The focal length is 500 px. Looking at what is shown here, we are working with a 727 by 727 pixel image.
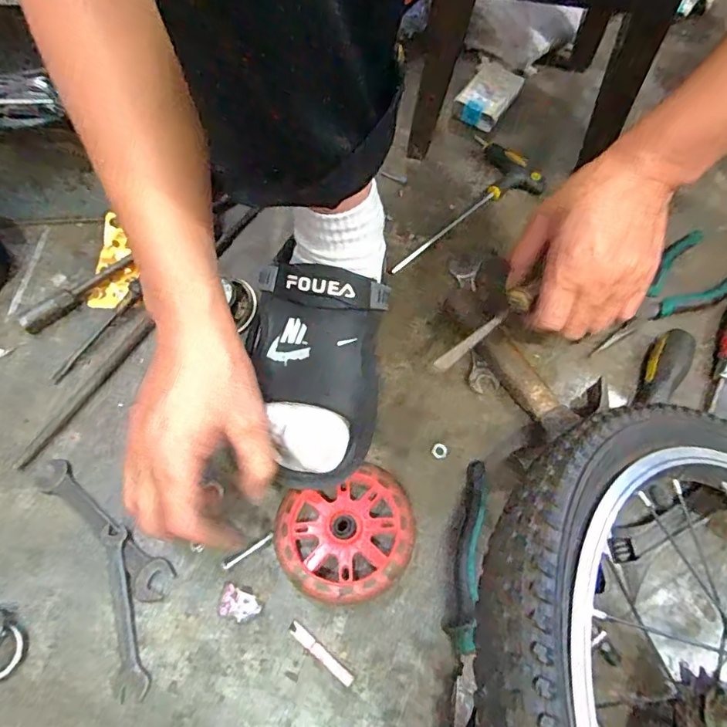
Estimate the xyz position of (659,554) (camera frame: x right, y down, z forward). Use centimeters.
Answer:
(23.3, 15.0, 39.5)

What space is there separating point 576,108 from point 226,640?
0.70 meters

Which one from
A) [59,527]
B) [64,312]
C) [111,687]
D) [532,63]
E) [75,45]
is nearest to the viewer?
[75,45]

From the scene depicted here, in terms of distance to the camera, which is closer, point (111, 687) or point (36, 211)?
point (111, 687)

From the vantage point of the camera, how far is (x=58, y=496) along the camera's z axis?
1.308 feet

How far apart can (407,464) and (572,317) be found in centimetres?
17.6

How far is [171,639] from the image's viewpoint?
1.178 ft

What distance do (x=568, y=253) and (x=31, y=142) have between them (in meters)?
0.46

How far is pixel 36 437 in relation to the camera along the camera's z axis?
1.379 ft

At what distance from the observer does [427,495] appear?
1.346ft

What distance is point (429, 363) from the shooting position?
461mm

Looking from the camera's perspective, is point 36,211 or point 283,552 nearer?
point 283,552

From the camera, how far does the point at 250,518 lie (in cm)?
39.5

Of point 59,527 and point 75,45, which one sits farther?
point 59,527

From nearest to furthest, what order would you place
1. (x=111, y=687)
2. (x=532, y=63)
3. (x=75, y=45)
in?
1. (x=75, y=45)
2. (x=111, y=687)
3. (x=532, y=63)

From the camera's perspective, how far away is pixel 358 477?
1.302 ft

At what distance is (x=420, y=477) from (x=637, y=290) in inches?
8.74

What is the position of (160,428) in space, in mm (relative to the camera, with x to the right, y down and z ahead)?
(-118, 38, 292)

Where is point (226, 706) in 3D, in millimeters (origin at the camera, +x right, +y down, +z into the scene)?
(-94, 234, 343)

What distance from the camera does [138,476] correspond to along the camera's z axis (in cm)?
30.6

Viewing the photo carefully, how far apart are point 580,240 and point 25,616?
47.8 cm

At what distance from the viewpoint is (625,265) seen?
1.182 ft

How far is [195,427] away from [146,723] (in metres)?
0.21
